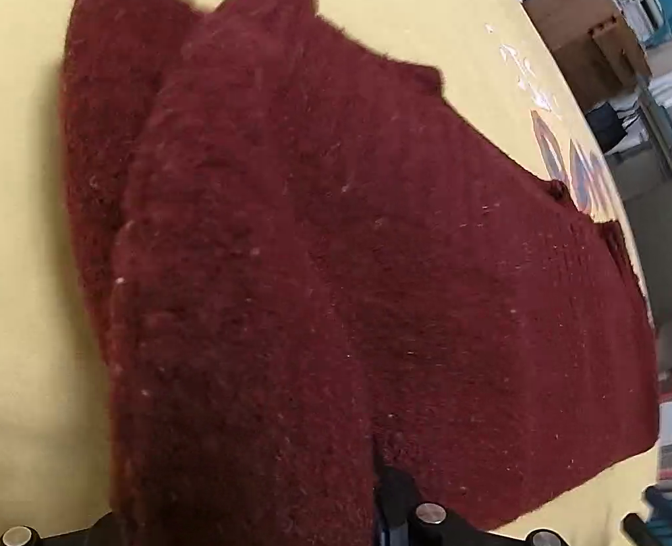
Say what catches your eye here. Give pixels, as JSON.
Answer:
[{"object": "maroon sweater", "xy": [344, 254]}]

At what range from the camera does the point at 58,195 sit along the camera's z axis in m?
0.107

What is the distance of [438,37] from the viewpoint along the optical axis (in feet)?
1.030

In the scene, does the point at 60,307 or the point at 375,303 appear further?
the point at 375,303

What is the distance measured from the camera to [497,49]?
16.78 inches

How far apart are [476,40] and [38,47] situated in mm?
423

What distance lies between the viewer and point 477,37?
15.49 inches

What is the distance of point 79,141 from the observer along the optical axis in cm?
9.7

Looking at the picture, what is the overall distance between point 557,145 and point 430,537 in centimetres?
48.0

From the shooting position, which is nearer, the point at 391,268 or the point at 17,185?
the point at 17,185

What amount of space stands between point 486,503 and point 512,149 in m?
0.277

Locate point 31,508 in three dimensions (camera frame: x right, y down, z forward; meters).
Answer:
(-0.084, 0.063, 0.075)

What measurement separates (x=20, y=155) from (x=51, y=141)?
12 millimetres

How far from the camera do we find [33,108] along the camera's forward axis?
0.351ft

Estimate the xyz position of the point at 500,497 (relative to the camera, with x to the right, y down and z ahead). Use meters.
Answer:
(0.082, 0.101, 0.159)

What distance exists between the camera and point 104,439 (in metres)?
0.094

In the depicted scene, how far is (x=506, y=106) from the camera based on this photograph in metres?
0.349

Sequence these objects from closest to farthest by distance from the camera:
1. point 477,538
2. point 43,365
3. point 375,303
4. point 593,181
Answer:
point 477,538, point 43,365, point 375,303, point 593,181
